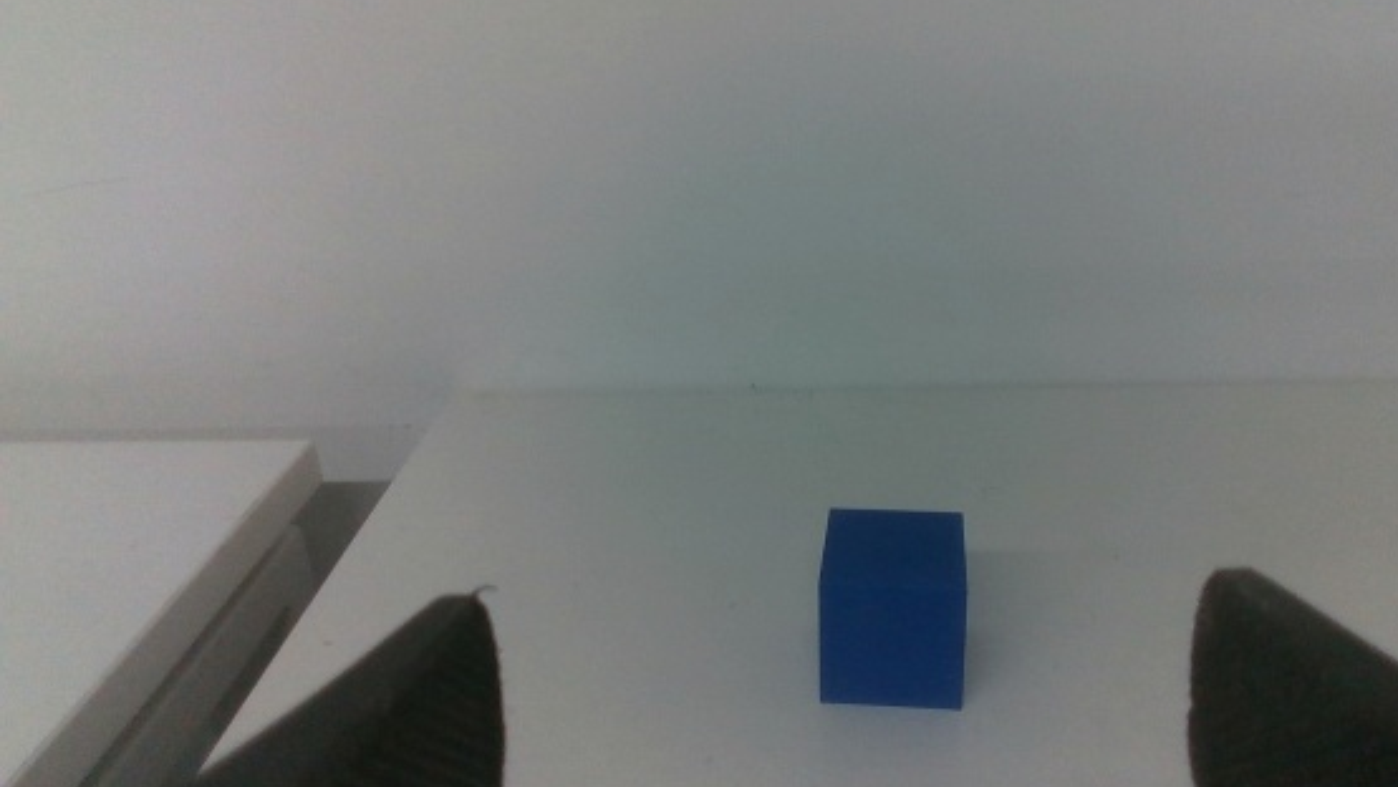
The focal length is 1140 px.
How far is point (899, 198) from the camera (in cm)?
60.2
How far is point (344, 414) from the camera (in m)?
0.659
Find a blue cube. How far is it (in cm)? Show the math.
Pixel: (894, 606)
Edge pixels: (888, 704), (896, 510)
Apparent span = √((896 - 888)² + (704 - 510)²) = 194 px
Real span ≈ 6.8 cm
Distance from the camera = focal length · real span / apparent span = 1140 · 6.8 / 194 = 40.0 cm
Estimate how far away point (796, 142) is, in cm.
59.1
